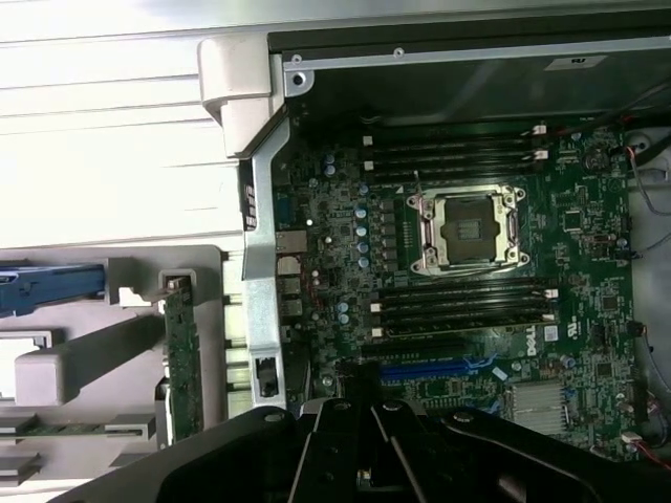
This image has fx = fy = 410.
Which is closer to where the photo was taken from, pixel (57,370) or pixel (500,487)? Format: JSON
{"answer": "pixel (500,487)"}
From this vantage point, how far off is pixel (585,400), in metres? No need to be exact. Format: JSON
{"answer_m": 0.36}
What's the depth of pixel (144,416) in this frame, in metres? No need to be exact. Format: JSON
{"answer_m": 0.36}
